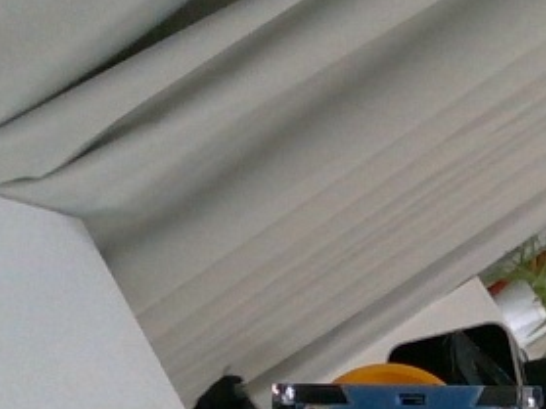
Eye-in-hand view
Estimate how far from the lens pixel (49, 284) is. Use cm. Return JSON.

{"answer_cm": 81.4}

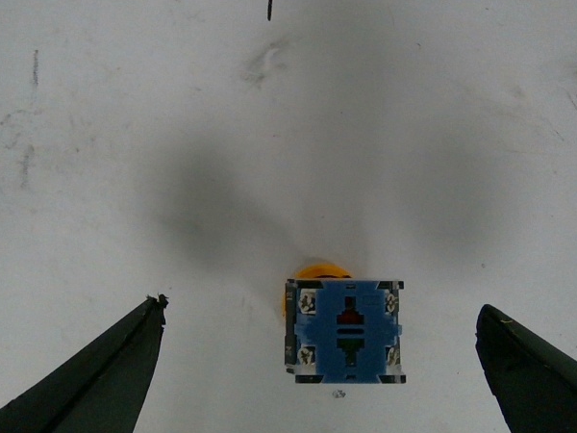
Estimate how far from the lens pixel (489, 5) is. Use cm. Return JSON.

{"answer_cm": 20.8}

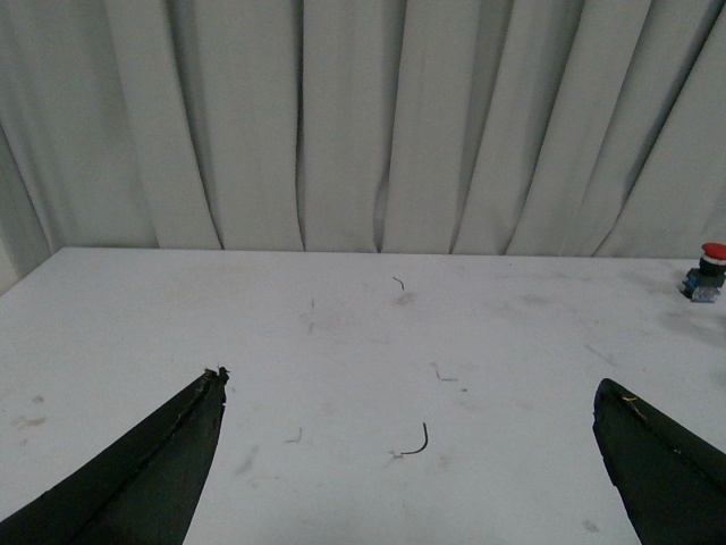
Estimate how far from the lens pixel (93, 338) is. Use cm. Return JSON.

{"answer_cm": 51.2}

